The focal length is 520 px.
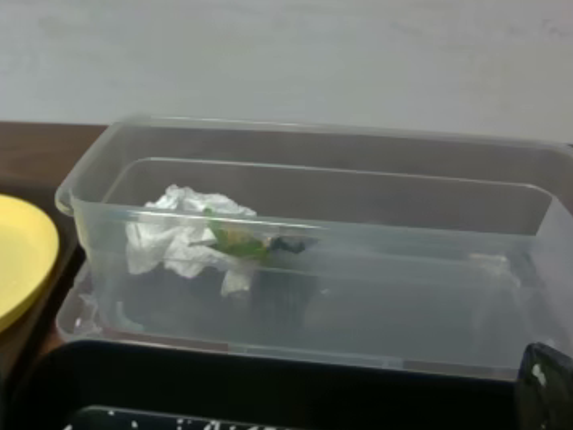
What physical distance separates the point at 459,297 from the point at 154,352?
0.165m

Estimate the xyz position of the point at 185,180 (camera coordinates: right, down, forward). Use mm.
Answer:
(-75, -26, 383)

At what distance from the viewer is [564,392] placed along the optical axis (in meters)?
0.081

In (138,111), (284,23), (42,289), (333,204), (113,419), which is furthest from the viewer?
(138,111)

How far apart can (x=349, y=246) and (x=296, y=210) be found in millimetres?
128

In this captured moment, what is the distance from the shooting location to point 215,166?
1.248ft

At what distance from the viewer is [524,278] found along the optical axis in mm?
283

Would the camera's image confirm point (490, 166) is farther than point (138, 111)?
No

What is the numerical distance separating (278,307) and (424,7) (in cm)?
39.2

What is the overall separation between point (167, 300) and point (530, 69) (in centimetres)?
48.6

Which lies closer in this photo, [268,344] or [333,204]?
[268,344]

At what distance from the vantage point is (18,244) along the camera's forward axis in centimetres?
38.5

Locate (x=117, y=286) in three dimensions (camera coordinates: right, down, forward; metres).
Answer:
(-0.100, 0.042, 0.302)

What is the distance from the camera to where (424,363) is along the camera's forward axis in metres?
0.313

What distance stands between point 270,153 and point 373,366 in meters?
0.162

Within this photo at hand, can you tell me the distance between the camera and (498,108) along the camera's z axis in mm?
606

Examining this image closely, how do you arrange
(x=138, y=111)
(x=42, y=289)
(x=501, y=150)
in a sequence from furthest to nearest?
(x=138, y=111)
(x=501, y=150)
(x=42, y=289)

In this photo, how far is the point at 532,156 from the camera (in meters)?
0.364

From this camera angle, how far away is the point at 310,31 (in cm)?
55.0

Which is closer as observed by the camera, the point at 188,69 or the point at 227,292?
the point at 227,292

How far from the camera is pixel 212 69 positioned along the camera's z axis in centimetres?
56.6

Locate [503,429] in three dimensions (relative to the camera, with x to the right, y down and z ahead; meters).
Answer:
(0.107, 0.106, 0.268)

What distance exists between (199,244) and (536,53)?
0.474 m
